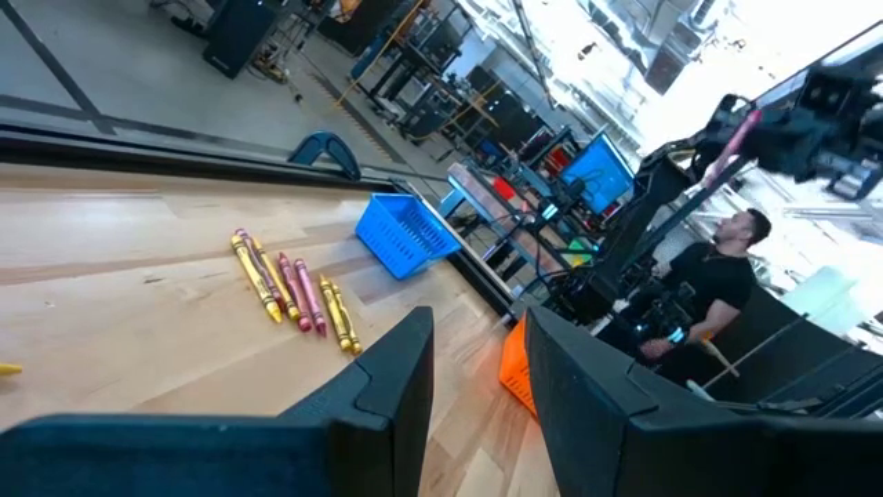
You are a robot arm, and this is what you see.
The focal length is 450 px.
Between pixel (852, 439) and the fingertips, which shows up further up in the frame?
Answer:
the fingertips
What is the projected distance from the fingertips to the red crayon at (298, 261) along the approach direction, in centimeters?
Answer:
29.8 cm
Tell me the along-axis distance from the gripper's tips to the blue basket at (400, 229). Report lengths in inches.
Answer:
16.8 in
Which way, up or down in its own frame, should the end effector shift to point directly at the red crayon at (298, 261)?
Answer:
down
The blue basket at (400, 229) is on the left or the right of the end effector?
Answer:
left
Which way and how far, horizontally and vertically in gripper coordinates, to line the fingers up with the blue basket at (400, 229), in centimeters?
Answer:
left: 6.5 cm and down: 10.5 cm
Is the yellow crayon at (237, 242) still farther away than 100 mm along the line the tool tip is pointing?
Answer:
yes
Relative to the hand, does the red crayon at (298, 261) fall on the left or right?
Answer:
left
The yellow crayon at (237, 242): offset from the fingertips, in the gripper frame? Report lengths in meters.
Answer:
left: 0.187 m, down: 0.066 m and forward: 0.263 m
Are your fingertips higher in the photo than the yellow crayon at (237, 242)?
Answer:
no
